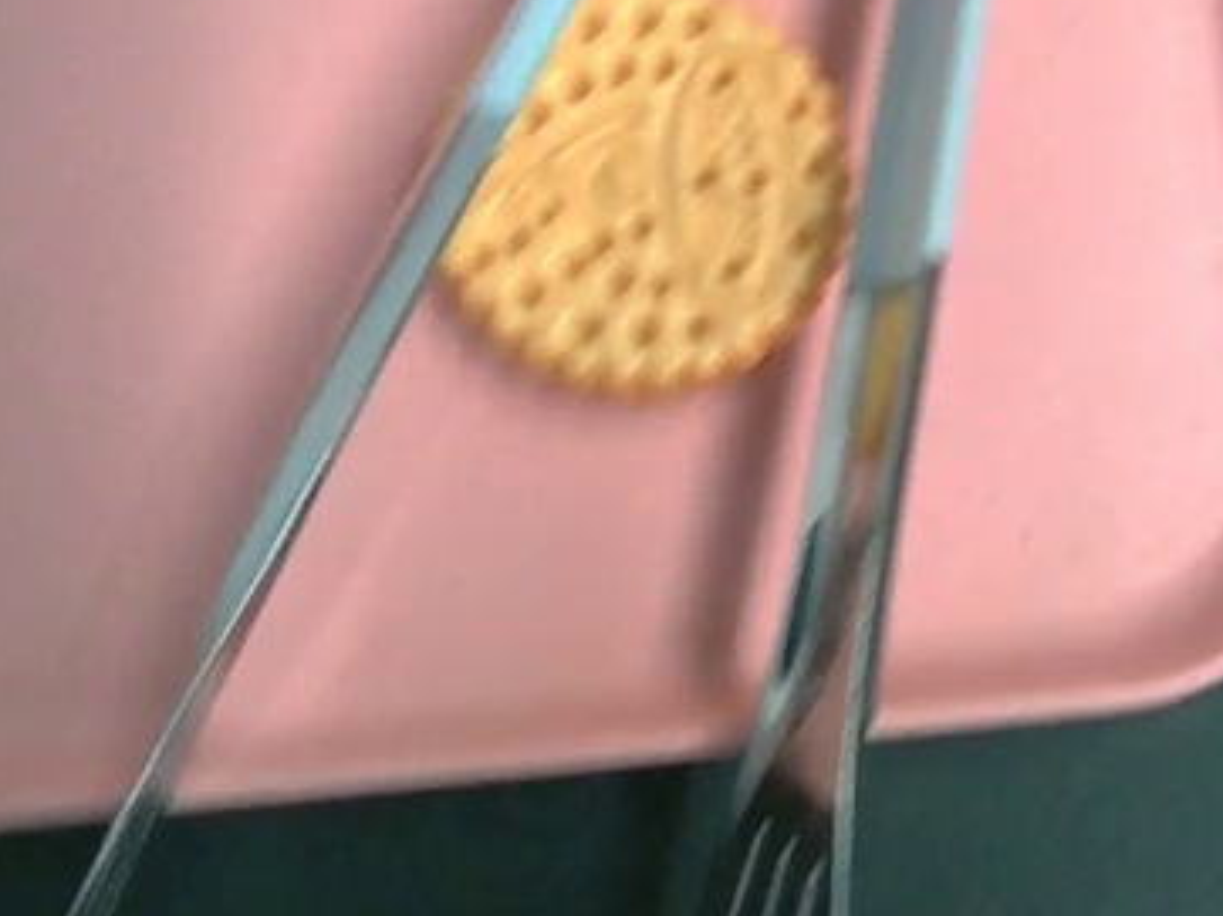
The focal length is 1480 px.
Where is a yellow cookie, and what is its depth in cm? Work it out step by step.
Pixel: (653, 228)
Opposite edges: (569, 384), (769, 28)
Apparent size = √((769 − 569)² + (384 − 28)²) = 408 px
Physical size ≈ 4.6 cm
Distance = focal length × physical size ÷ apparent size = 1480 × 4.6 ÷ 408 = 16.7 cm
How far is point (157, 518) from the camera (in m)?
0.165
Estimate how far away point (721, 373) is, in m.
0.163
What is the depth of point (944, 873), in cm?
16.7
